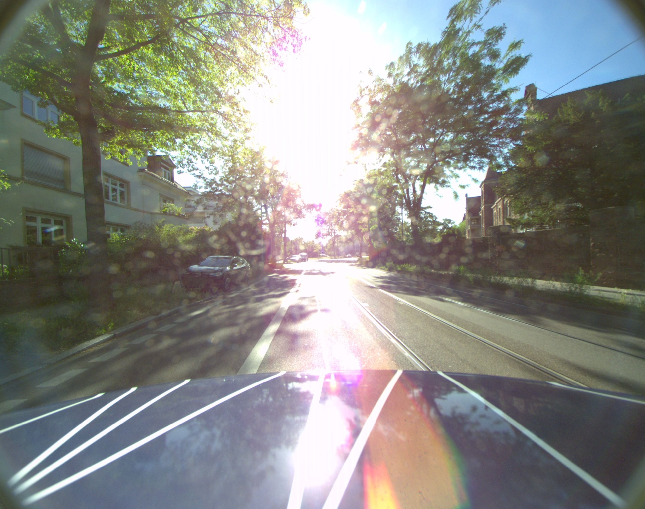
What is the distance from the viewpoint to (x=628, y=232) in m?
7.44

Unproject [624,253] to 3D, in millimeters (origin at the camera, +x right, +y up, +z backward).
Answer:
(10021, 117, -7557)

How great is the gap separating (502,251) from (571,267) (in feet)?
11.2

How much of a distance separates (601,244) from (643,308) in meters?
4.29

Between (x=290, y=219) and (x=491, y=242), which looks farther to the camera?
(x=290, y=219)

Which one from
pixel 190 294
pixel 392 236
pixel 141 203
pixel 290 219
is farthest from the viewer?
pixel 392 236

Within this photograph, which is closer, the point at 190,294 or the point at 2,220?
the point at 190,294

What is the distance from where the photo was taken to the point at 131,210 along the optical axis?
16.5m

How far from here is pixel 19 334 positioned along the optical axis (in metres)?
4.14

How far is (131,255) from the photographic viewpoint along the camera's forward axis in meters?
10.2

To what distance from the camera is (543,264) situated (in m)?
10.2

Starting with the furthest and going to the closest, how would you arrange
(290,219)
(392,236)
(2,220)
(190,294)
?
1. (392,236)
2. (290,219)
3. (2,220)
4. (190,294)

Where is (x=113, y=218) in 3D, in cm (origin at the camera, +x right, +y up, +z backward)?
(-1398, 255, -1508)

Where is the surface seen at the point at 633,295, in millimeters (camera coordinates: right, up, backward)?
(9816, -1203, -7178)

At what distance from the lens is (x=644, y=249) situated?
279 inches

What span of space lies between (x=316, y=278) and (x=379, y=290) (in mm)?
6125

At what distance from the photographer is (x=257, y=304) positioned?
7922 mm

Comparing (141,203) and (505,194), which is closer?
(505,194)

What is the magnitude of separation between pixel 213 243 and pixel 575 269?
2493 centimetres

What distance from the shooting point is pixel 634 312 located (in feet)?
17.0

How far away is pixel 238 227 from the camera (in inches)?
1091

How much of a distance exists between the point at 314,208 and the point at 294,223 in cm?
555

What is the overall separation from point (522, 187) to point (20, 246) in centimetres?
2758
